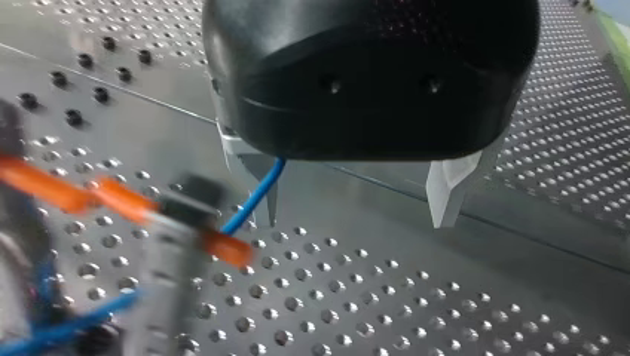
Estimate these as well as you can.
point (x=436, y=285) camera depth (metres): 0.27
point (x=95, y=214) distance from viewpoint (metres): 0.24
point (x=205, y=166) depth (metres): 0.29
farther object (point (x=494, y=338) | point (x=244, y=338)): point (x=494, y=338)
point (x=184, y=80) depth (metres): 0.35
depth at point (x=433, y=241) (metres): 0.30
dist point (x=244, y=338) to point (x=433, y=241) (metres): 0.14
